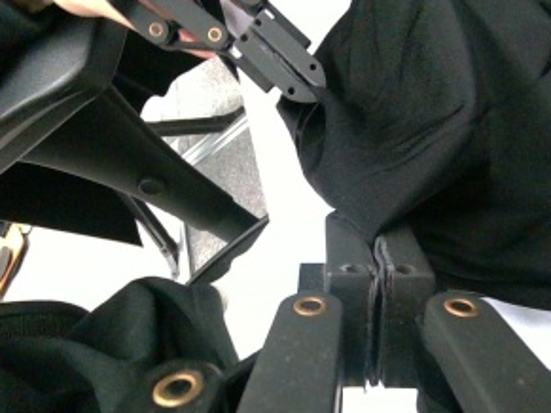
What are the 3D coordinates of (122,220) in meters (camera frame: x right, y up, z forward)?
(-0.485, -0.046, 1.374)

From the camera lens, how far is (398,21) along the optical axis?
158mm

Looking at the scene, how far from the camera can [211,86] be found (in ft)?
4.73

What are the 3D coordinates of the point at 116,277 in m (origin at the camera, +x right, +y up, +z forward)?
(-0.532, -0.240, 1.453)

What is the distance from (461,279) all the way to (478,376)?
0.06m

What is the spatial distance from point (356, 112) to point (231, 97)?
1.23m

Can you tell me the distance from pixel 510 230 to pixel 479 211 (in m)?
0.01

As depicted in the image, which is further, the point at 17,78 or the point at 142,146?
the point at 142,146

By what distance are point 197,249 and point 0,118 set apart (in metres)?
0.90

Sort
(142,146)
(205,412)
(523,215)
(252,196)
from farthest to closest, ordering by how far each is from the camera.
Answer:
(252,196)
(142,146)
(523,215)
(205,412)

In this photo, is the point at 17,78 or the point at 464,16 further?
the point at 17,78

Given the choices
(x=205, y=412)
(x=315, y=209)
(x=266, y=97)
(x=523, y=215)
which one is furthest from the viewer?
(x=266, y=97)

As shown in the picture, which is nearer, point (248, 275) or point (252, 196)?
point (248, 275)

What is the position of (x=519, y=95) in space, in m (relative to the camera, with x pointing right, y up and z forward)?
(0.078, 0.035, 0.123)

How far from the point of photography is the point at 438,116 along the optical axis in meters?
0.12

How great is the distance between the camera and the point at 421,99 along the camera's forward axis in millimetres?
135

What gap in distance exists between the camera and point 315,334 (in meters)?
0.07

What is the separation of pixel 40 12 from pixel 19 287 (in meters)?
2.04

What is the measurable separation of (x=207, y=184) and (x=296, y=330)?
1.318 feet

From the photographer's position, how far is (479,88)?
0.12 meters

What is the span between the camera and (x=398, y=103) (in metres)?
0.14

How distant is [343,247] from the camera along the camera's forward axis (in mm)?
92

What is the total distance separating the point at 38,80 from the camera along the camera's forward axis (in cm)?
26.6
